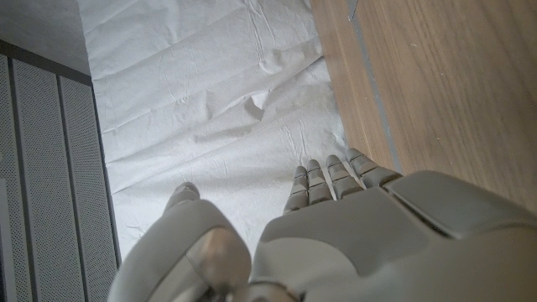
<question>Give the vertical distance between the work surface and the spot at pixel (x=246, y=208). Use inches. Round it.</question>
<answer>13 inches</answer>
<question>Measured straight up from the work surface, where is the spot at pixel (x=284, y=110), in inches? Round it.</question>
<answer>6 inches</answer>
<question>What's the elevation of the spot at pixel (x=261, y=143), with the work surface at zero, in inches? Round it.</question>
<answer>10 inches</answer>
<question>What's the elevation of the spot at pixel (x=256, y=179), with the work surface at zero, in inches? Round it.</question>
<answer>11 inches</answer>
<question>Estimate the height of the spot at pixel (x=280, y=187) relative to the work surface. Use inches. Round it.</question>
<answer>9 inches</answer>
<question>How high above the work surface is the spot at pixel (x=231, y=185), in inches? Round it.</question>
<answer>15 inches</answer>
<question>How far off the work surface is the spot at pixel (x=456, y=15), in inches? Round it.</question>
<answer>0 inches</answer>
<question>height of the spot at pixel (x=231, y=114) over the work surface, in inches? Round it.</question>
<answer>13 inches</answer>
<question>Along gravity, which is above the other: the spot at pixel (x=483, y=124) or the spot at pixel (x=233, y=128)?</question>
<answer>the spot at pixel (x=233, y=128)</answer>
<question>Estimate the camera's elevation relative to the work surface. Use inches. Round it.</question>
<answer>5 inches</answer>
